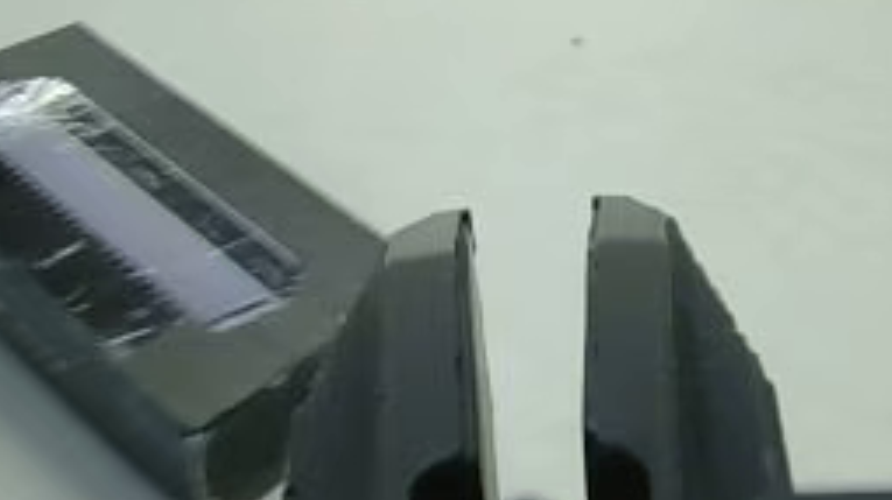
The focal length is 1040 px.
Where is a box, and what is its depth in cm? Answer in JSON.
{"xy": [169, 277], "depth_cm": 19.1}
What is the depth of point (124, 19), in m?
0.30
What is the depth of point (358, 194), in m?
0.25
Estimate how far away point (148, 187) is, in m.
0.21
